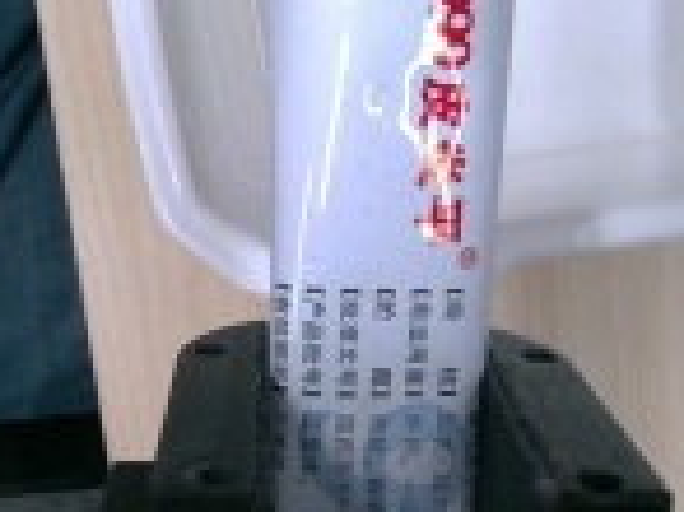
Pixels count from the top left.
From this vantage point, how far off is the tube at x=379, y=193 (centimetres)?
~9.0 cm
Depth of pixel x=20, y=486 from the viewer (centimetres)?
~48.6 cm
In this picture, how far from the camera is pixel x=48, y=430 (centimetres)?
~47.8 cm
